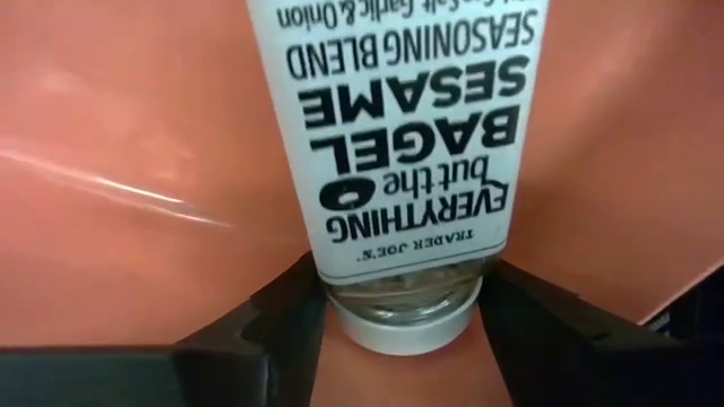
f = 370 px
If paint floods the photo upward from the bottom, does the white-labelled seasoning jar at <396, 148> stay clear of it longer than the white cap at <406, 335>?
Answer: Yes
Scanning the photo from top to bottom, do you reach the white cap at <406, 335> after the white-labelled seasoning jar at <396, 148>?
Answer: Yes
